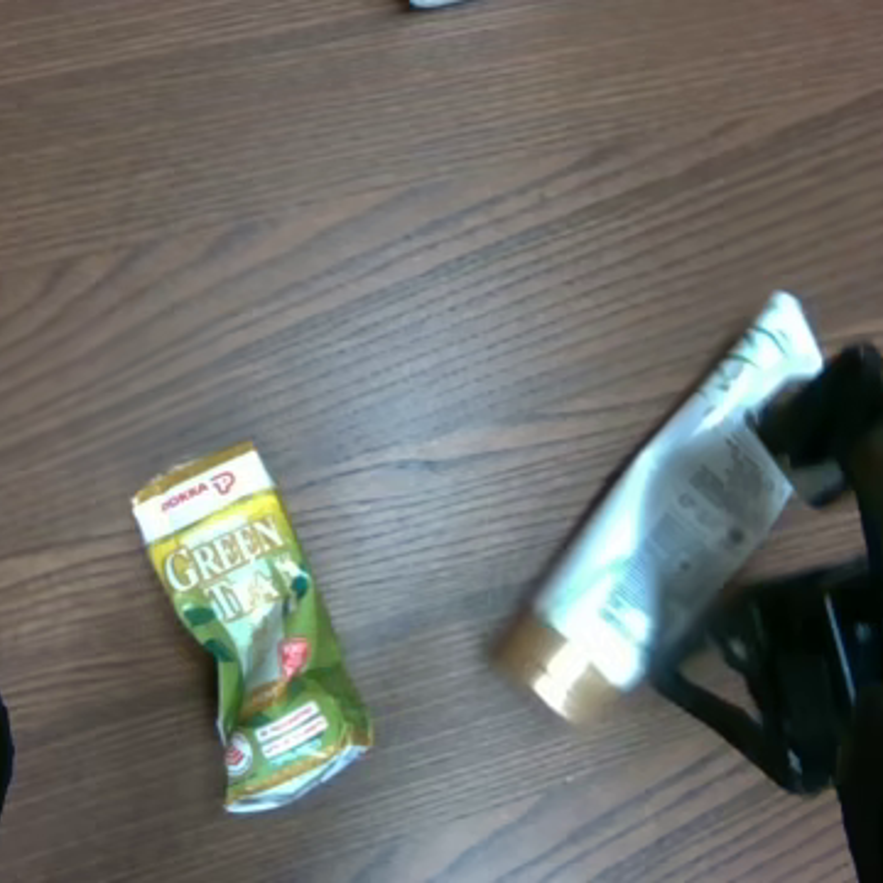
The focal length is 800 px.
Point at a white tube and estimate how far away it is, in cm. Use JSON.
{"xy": [685, 516], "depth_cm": 35.0}
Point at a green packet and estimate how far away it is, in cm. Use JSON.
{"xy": [221, 540], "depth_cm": 30.2}
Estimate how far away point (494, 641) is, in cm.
35.4
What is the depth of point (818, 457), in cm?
26.3
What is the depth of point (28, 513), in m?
0.336
